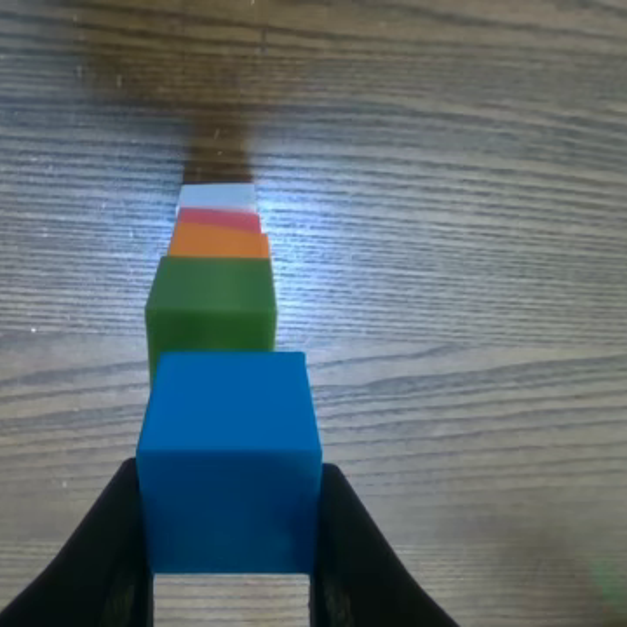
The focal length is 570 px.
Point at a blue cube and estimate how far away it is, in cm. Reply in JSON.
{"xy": [230, 446], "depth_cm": 8.0}
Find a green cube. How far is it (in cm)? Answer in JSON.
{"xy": [202, 323], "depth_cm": 11.7}
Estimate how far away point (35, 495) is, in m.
0.27
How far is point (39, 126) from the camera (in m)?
0.19
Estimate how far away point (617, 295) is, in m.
0.22
